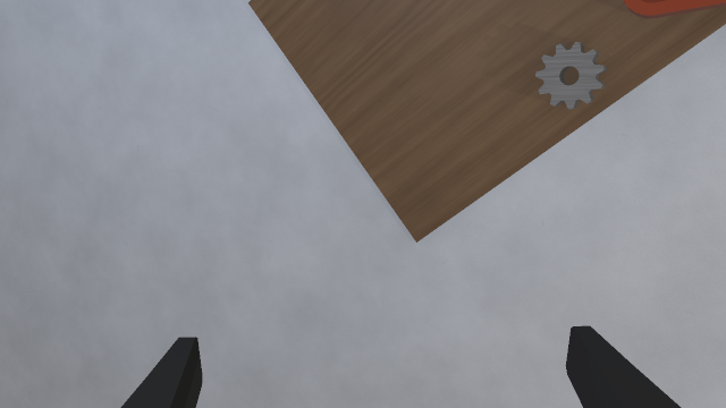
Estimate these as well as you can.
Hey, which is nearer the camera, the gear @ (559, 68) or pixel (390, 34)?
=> That's the gear @ (559, 68).
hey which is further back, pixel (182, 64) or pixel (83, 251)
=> It would be pixel (83, 251).
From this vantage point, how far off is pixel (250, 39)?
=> Maybe 49.5 cm.
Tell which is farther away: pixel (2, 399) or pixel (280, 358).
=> Pixel (2, 399) is more distant.
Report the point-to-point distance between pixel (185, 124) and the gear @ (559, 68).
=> About 29.8 cm apart.
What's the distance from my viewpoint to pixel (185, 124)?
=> Maybe 53.3 cm.
